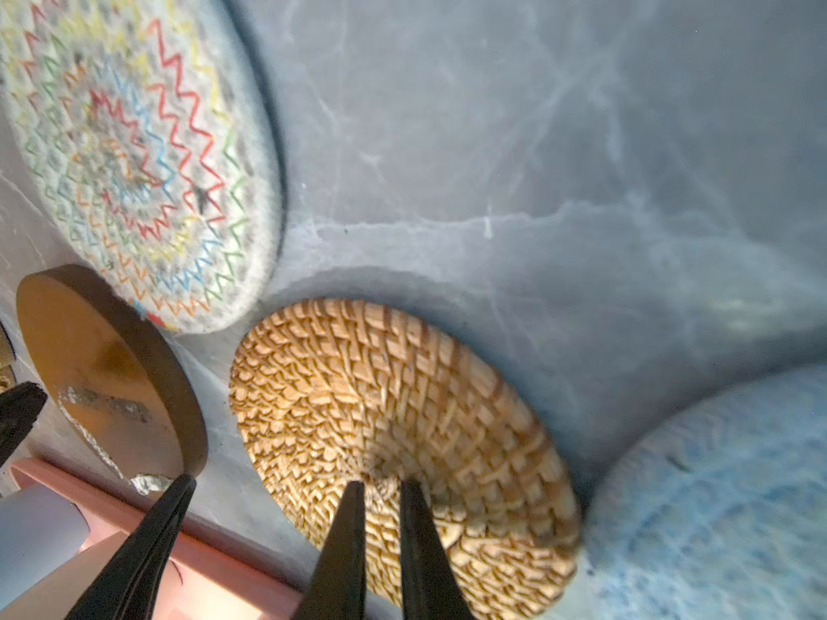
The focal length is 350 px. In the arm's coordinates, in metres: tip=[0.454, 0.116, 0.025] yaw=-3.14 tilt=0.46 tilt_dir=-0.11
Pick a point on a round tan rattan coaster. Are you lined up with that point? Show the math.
Round tan rattan coaster: pixel (364, 397)
Where the gripper would land: (390, 487)
Offset right in the picture ≈ -0.008 m
Offset up in the picture ≈ 0.026 m
Picture right, in the arm's axes = (cos(yaw), sin(yaw)) = (cos(-3.14), sin(-3.14)) = (-1.000, -0.002)
Picture up, in the arm's axes = (-sin(yaw), cos(yaw)) = (0.002, -1.000)
Move = offset right * picture right + offset up * picture up = -0.008 * (-1.000, -0.002) + 0.026 * (0.002, -1.000) = (0.008, -0.026) m
New position = tip + move = (0.454, 0.116) + (0.008, -0.026) = (0.462, 0.090) m
Distance to move = sqrt(0.008^2 + (-0.026)^2) = 0.027 m
Lined up (within 0.02 m)? 0.027 >= 0.02, so no
